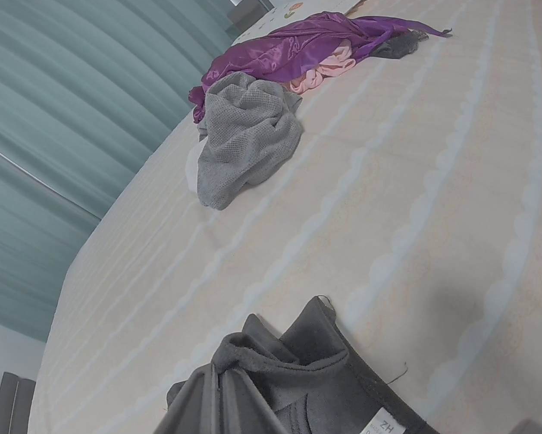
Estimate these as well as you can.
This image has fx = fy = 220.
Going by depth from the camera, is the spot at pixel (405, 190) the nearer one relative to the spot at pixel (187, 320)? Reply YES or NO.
YES

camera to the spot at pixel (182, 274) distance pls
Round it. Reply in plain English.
The spot at pixel (182, 274) has a depth from the camera of 28 cm.

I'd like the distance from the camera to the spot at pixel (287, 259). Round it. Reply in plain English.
From the viewpoint of this photo, the spot at pixel (287, 259) is 21 cm away.

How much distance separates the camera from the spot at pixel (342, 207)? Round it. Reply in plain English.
The spot at pixel (342, 207) appears at a camera distance of 21 cm.

